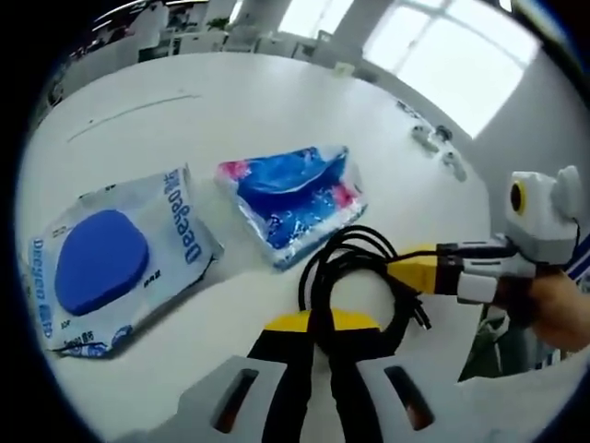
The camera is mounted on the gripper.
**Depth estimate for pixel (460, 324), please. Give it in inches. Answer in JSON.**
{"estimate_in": 7.3}

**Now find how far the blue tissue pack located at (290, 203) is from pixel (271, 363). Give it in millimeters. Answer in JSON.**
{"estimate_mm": 128}

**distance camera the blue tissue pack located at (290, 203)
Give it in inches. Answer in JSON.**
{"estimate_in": 6.5}

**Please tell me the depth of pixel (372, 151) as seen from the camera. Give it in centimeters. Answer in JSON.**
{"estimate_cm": 32.9}

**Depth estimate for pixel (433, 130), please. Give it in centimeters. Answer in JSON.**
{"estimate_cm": 103.6}

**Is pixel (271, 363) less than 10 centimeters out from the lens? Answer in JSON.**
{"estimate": true}

